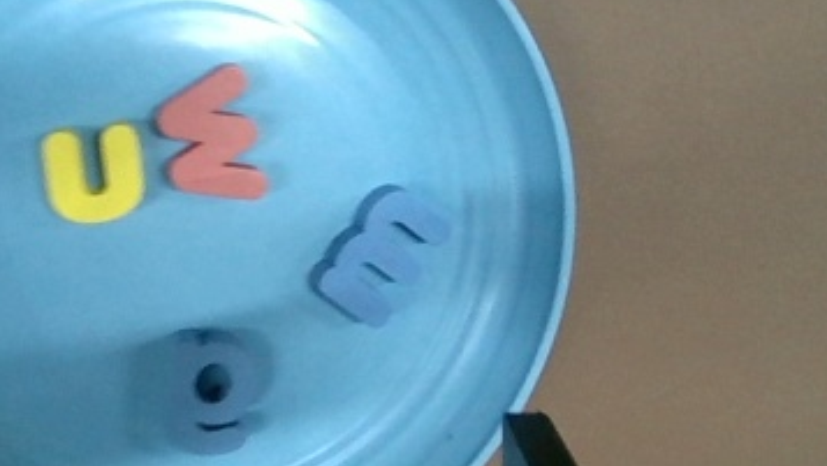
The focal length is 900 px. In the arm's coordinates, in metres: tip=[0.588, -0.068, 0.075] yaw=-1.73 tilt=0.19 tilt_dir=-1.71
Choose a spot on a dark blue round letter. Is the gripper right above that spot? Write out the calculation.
Dark blue round letter: pixel (207, 388)
Spot straight below the gripper: (202, 294)
Offset right in the picture ~ 0.000 m
Offset up in the picture ~ -0.026 m
Picture right, in the arm's axes = (cos(yaw), sin(yaw)) = (cos(-1.73), sin(-1.73)) = (-0.159, -0.987)
Picture up, in the arm's axes = (-sin(yaw), cos(yaw)) = (0.987, -0.159)
Move = offset right * picture right + offset up * picture up = 0.000 * (-0.159, -0.987) + (-0.026) * (0.987, -0.159) = (-0.026, 0.004) m
Target = tip + move = (0.588, -0.068) + (-0.026, 0.004) = (0.562, -0.064) m
Distance to move = sqrt((-0.026)**2 + 0.004**2) = 0.026 m
Lined up (within 0.02 m)? 0.026 >= 0.02, so no
